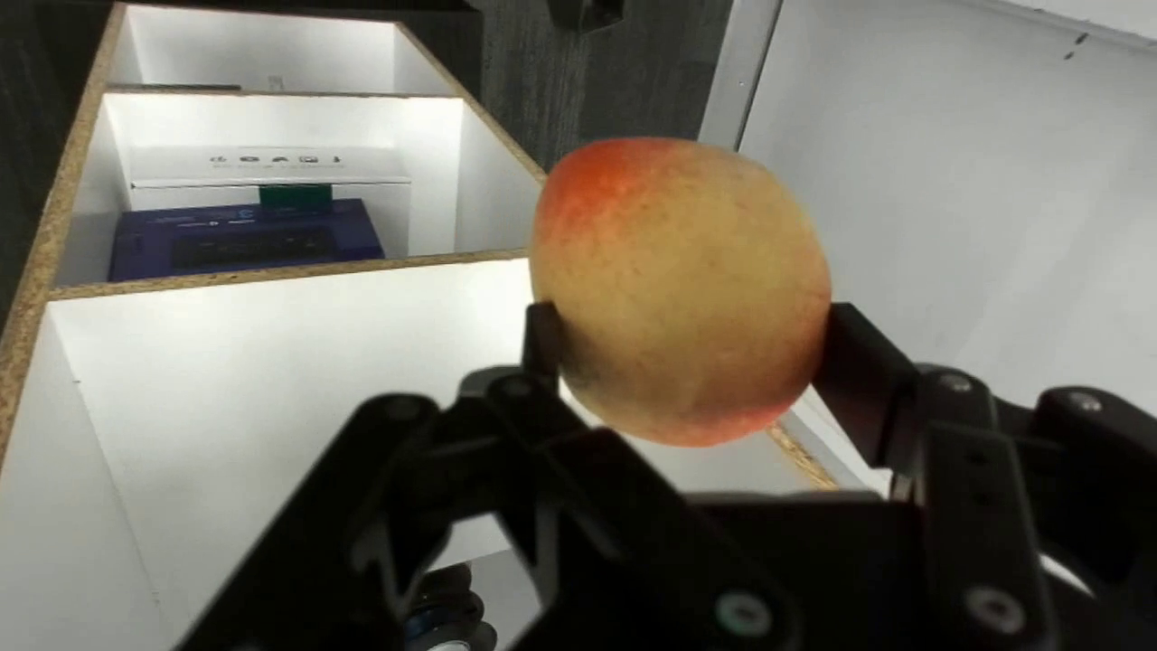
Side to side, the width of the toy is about 7 cm.
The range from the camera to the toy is 15 cm.
